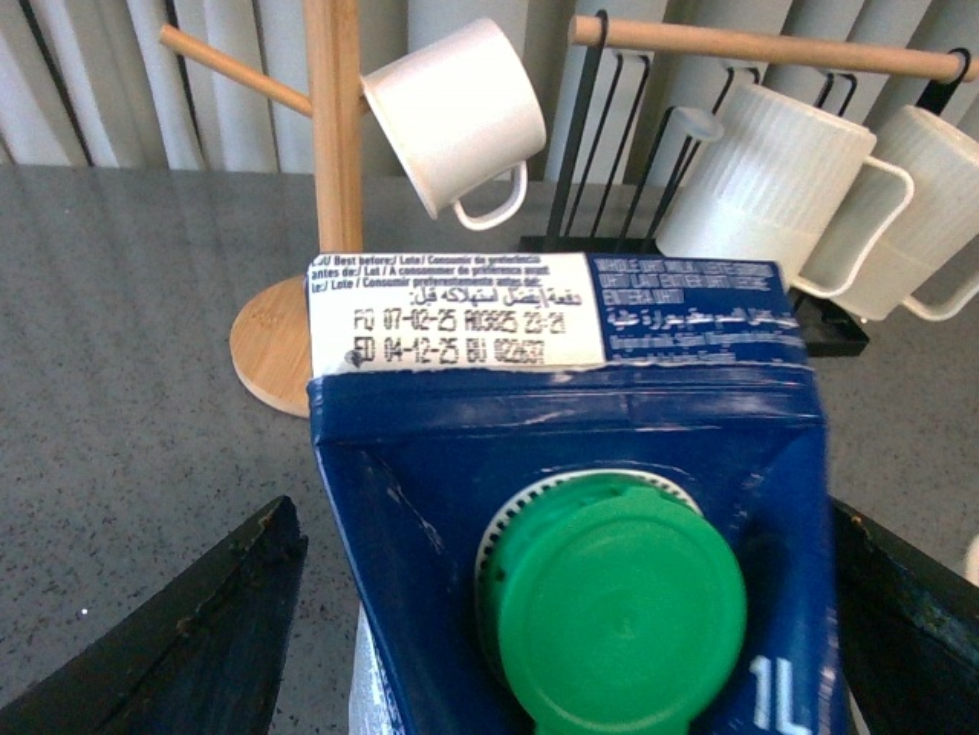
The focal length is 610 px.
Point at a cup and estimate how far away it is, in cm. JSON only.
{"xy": [456, 111], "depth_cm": 26.0}
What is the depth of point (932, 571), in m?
0.08
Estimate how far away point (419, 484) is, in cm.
6.7
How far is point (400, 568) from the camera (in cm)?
6.6
